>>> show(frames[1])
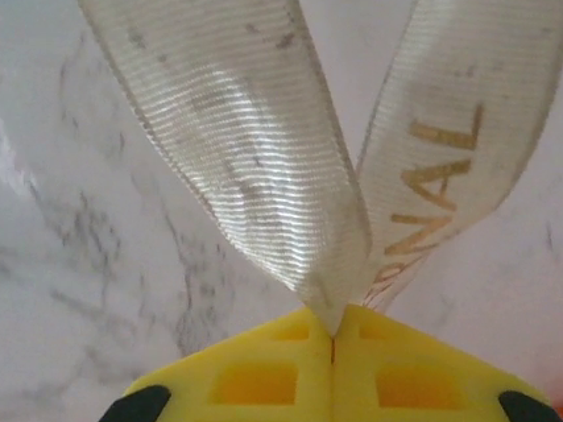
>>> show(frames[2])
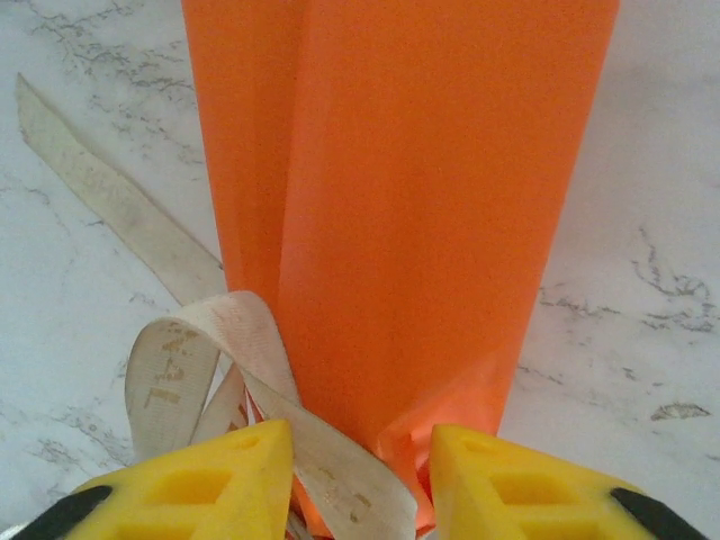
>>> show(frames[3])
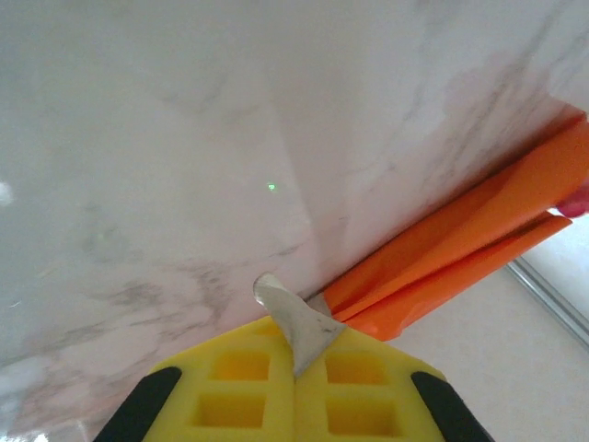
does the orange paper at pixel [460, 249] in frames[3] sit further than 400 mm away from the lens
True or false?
False.
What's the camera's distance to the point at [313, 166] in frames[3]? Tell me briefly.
145 mm.
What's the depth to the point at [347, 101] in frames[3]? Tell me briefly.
About 125 mm.
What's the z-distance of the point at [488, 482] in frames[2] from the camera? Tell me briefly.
67 mm or so.
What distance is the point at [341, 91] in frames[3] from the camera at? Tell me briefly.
Approximately 119 mm.
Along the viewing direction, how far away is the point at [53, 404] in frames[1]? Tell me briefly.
Maybe 184 mm.
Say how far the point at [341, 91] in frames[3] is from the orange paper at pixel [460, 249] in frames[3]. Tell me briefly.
I get 208 mm.
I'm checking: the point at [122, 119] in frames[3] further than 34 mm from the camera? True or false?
True.
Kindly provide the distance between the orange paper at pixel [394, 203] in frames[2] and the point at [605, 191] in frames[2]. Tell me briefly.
Looks like 70 mm.
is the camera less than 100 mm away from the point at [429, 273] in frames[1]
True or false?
False.
